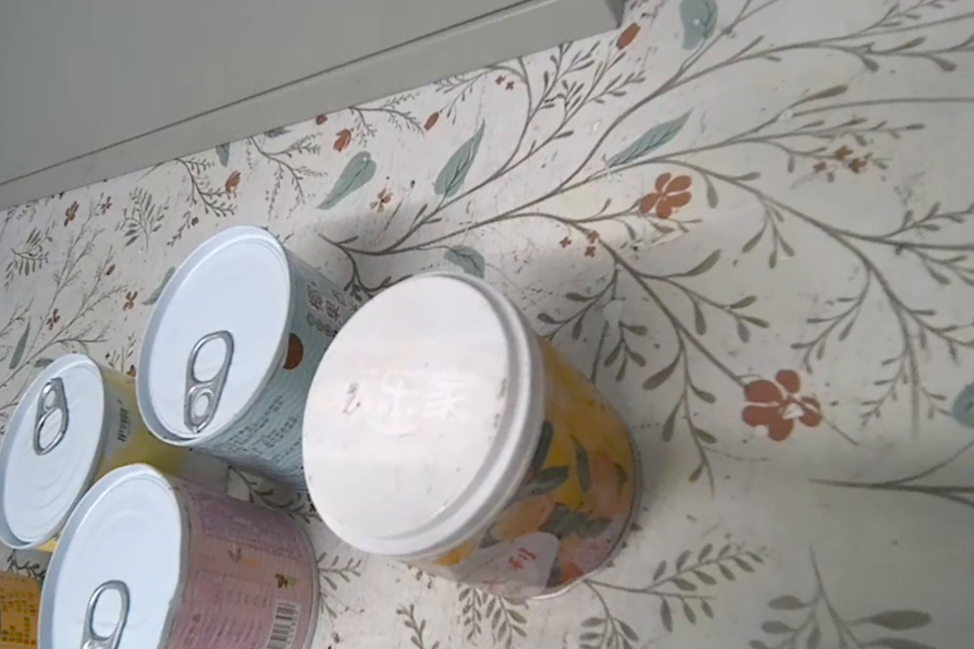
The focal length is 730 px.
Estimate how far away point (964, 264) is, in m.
0.179
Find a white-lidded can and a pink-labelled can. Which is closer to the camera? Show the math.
White-lidded can: pixel (249, 311), depth ~ 24.3 cm
Pink-labelled can: pixel (184, 575), depth ~ 21.8 cm
Compare the depths: 21.8 < 24.3
Answer: pink-labelled can
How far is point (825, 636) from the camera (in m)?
0.171
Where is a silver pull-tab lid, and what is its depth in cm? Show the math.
Pixel: (206, 376)
Opposite edges: (188, 429), (217, 331)
Size in pixels = sqrt((217 - 188)**2 + (429 - 331)**2) = 102 px
True size ~ 3.3 cm
Depth = focal length * true size / size in pixels = 730 * 3.3 / 102 = 23.6 cm
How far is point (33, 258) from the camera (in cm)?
51.1
